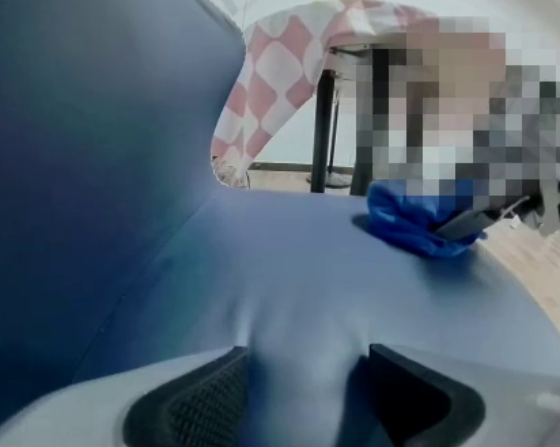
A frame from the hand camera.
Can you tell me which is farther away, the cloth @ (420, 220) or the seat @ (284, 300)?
cloth
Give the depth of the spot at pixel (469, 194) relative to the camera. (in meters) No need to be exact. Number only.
0.14
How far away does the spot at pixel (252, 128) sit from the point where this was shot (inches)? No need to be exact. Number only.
18
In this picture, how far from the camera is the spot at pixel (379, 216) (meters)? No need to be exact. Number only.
0.20
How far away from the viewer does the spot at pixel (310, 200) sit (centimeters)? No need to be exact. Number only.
30
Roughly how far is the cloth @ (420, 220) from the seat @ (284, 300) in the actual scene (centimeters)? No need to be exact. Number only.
15
